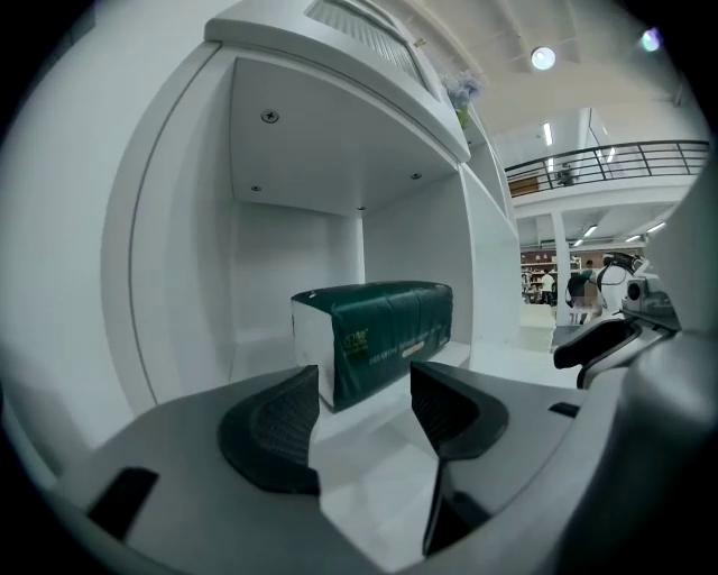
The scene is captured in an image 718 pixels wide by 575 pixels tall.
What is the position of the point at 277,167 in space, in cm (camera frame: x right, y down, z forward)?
(-10.0, -14.1, 16.8)

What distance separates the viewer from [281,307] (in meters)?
0.288

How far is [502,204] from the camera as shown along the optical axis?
1.372ft

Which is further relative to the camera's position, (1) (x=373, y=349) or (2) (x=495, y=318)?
(2) (x=495, y=318)

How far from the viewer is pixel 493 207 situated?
1.004 ft

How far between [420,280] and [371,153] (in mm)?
181

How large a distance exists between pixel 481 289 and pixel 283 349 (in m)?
0.887

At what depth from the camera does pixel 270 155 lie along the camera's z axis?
0.144m

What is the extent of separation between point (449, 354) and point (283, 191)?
0.316 metres

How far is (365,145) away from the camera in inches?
5.77

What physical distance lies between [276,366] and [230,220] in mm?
225

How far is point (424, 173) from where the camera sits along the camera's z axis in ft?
0.638

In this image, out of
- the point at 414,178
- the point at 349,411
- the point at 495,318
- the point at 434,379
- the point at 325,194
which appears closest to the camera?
the point at 434,379

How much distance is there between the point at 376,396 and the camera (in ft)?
0.381

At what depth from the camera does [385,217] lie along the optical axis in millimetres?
300

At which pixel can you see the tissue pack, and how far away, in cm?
(376, 334), 11.1 cm

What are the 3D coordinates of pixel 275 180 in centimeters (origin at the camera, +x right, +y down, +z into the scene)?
(-11.4, -14.1, 19.3)

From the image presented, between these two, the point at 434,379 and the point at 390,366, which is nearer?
the point at 434,379
